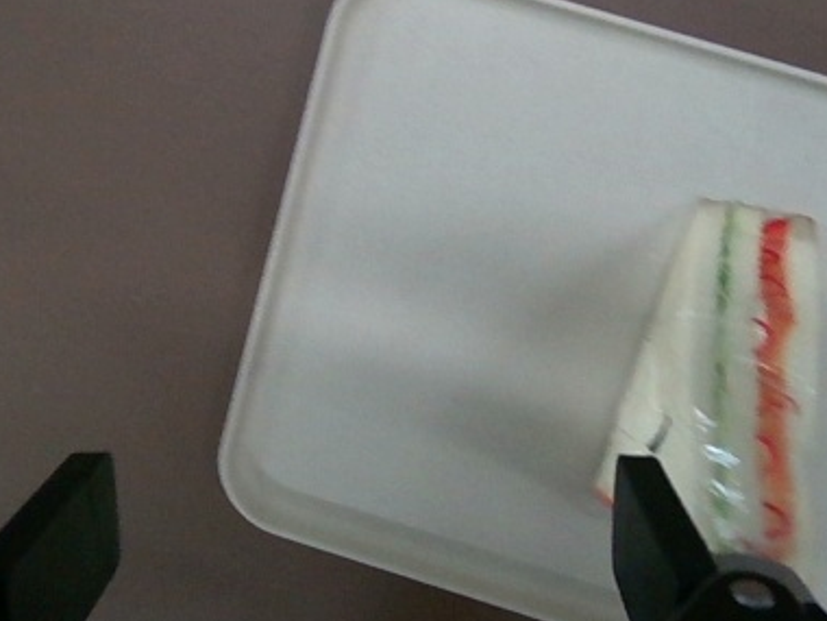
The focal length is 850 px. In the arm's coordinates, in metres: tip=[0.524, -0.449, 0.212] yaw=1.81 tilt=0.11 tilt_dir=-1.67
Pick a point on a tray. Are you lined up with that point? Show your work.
Tray: pixel (451, 249)
Spot straight below the gripper: (454, 252)
Offset right in the picture ≈ -0.002 m
Offset up in the picture ≈ 0.001 m
Picture right, in the arm's axes = (cos(yaw), sin(yaw)) = (cos(1.81), sin(1.81)) = (-0.237, 0.972)
Picture up, in the arm's axes = (-sin(yaw), cos(yaw)) = (-0.972, -0.237)
Move = offset right × picture right + offset up × picture up = -0.002 × (-0.237, 0.972) + 0.001 × (-0.972, -0.237) = (0.000, -0.002) m
New position = tip + move = (0.524, -0.449) + (0.000, -0.002) = (0.524, -0.451) m
Distance to move = √(0.000² + (-0.002)²) = 0.002 m
Lined up (within 0.02 m)? 0.002 < 0.02, so yes
